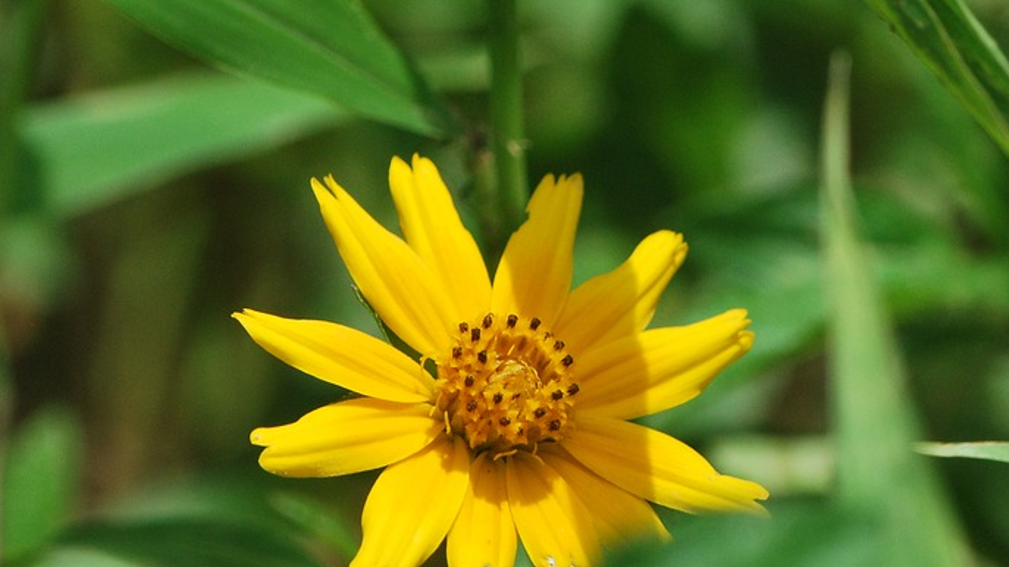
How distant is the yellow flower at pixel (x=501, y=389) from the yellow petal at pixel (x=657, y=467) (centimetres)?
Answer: 0.9
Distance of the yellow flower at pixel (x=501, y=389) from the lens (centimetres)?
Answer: 11.3
